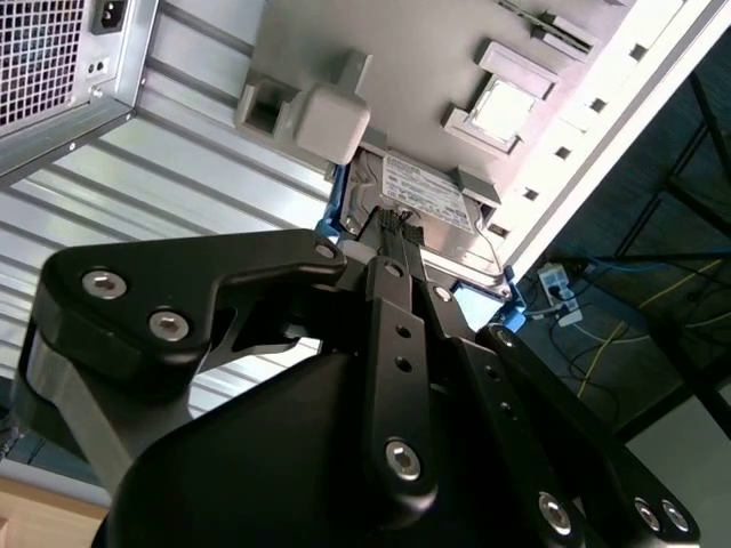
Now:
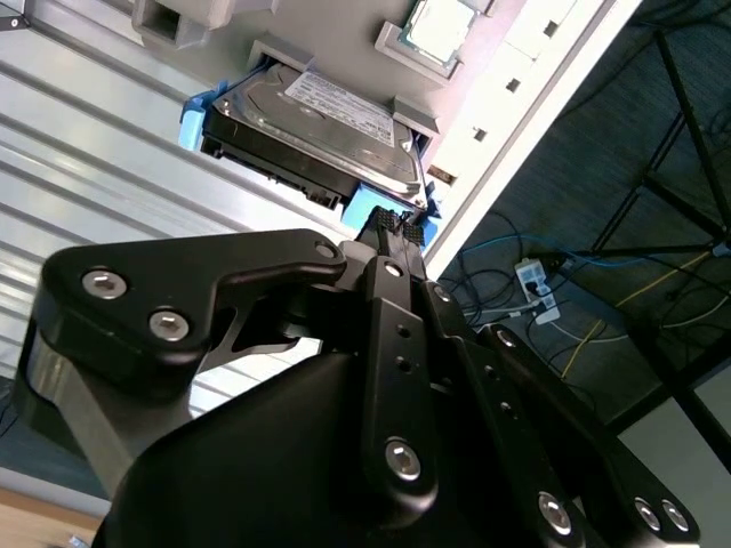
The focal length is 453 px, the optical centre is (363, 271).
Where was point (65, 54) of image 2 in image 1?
[165, 136]
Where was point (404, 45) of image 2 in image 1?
[470, 126]
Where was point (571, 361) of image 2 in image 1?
[595, 361]
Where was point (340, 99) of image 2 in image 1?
[420, 183]
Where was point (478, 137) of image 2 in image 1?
[529, 196]
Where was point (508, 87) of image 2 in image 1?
[558, 154]
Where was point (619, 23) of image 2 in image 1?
[662, 101]
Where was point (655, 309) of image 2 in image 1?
[677, 310]
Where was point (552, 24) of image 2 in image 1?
[600, 101]
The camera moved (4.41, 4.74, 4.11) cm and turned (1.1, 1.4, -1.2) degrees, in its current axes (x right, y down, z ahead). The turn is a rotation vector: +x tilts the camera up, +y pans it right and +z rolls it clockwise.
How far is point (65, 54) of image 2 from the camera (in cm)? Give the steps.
Same point in image 1: (165, 136)
Lens distortion: small
With the camera's turn undone = (165, 136) rotated by (-1.1, -1.4, 1.2) degrees = (156, 140)
Parallax in x = 156 - 65 = 91 px
Pixels from centre = 156 - 363 = -207 px
Depth = (focal length * move right - pixels from centre * move ahead) / parallax = (453 * 4.41 - (-207) * 4.11) / 91 = (1997.73 - (-850.77)) / 91 = 2848.5 / 91 = 31.3 cm
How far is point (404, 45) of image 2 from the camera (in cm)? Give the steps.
Same point in image 1: (470, 126)
Lens distortion: small
With the camera's turn undone = (470, 126) rotated by (-1.1, -1.4, 1.2) degrees = (461, 138)
Parallax in y = 138 - 45 = 93 px
Pixels from centre = 138 - 271 = -133 px
Depth = (focal length * move down - pixels from centre * move ahead) / parallax = (453 * 4.74 - (-133) * 4.11) / 93 = (2147.22 - (-546.63)) / 93 = 2693.85 / 93 = 29.0 cm
